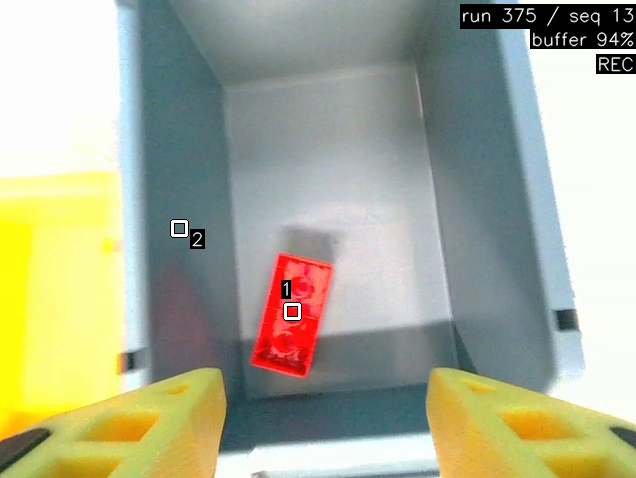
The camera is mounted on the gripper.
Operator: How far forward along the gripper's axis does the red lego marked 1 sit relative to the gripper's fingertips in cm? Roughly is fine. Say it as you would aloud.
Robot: Eleven centimetres.
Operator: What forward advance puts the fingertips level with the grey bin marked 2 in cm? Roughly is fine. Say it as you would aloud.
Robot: Eight centimetres.
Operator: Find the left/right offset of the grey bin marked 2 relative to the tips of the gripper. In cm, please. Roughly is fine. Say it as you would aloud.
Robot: Left by six centimetres.
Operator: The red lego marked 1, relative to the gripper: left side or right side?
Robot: Left.
